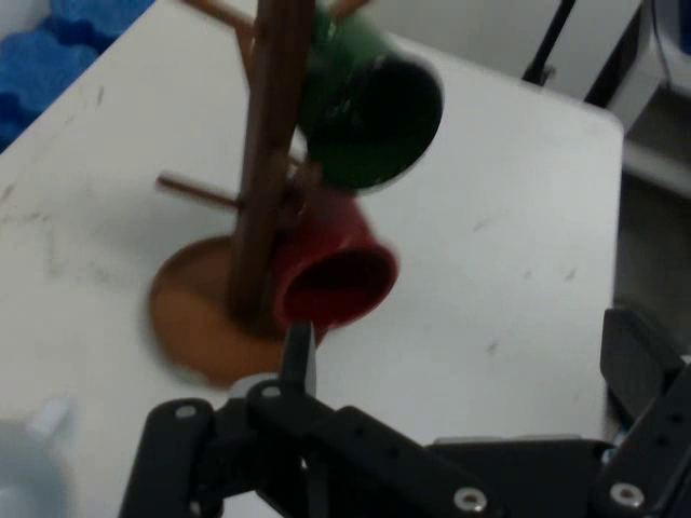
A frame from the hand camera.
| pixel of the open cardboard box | Not found. |
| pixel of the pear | Not in the image. |
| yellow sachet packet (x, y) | No yellow sachet packet in this image. |
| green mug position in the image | (373,113) |
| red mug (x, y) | (329,275) |
